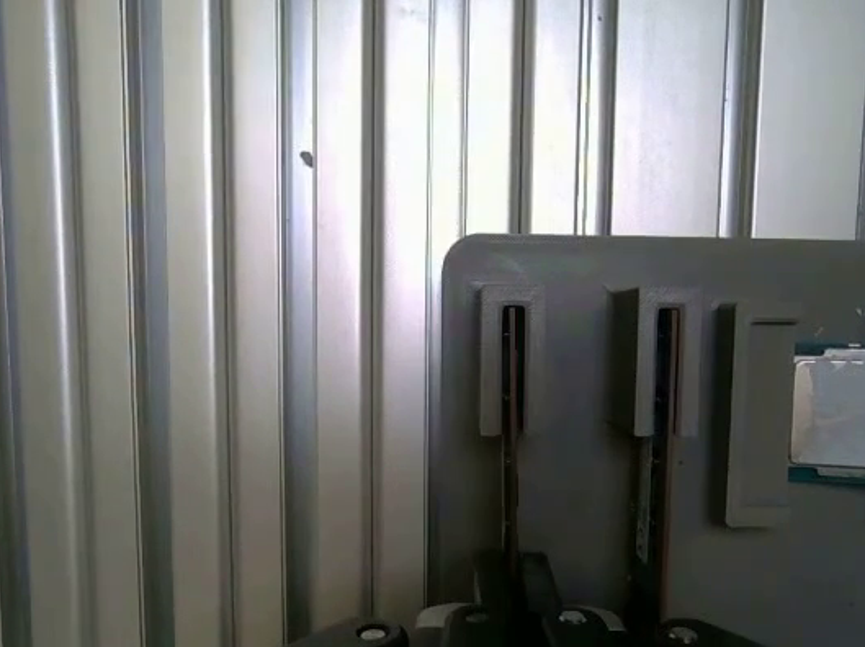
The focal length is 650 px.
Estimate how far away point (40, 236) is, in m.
0.168
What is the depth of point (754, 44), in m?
0.170
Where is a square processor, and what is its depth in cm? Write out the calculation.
Location: (860, 428)
Endpoints: (858, 482), (864, 345)
Apparent size = √((864 - 858)² + (482 - 345)²) = 137 px
True size ≈ 3.6 cm
Distance from the camera = focal length · true size / apparent size = 650 · 3.6 / 137 = 17.1 cm
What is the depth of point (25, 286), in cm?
16.9
